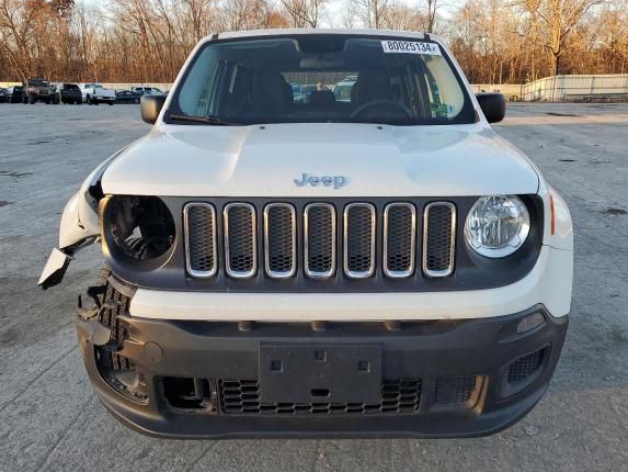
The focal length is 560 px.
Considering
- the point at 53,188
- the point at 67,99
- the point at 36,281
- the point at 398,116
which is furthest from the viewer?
the point at 67,99

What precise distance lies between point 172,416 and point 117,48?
247ft

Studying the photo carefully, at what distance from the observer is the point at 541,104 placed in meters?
37.7

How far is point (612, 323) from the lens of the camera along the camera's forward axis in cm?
368

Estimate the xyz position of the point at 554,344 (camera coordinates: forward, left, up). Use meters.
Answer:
(2.14, -0.92, -0.41)

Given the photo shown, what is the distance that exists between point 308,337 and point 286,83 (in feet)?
6.45

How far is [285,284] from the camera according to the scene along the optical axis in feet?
6.64

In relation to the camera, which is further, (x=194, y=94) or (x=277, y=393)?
(x=194, y=94)

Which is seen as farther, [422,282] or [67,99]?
[67,99]

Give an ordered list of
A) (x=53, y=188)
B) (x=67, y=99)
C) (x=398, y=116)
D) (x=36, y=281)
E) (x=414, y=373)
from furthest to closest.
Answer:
1. (x=67, y=99)
2. (x=53, y=188)
3. (x=36, y=281)
4. (x=398, y=116)
5. (x=414, y=373)

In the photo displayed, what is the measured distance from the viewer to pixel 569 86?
44851mm

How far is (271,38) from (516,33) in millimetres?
51691

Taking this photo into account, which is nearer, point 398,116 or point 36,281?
point 398,116

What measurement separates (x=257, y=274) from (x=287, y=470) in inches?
35.9

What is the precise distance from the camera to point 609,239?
219 inches

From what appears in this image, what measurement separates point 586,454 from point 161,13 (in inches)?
2738

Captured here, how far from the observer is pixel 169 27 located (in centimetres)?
6465

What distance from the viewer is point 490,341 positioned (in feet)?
6.49

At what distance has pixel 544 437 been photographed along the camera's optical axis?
2557 mm

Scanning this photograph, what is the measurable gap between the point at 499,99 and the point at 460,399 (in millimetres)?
2106

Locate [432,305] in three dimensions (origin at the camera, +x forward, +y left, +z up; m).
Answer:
(1.97, -0.42, -0.24)

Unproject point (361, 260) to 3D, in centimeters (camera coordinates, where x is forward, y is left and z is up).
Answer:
(204, -17, -9)

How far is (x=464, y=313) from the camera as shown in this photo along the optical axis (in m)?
1.97
